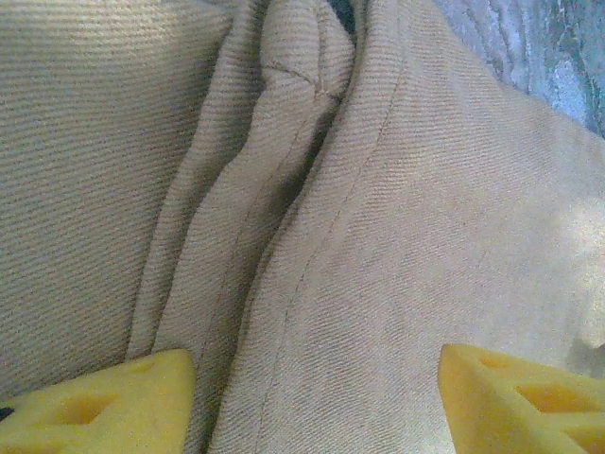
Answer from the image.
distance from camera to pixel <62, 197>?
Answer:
Maybe 78 millimetres.
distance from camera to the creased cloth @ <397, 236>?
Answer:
Maybe 134 millimetres.
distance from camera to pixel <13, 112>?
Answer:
Maybe 72 millimetres.
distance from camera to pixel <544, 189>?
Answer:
Maybe 192 millimetres.
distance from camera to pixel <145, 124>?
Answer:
Maybe 86 millimetres.
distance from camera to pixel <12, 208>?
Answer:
Maybe 74 millimetres.
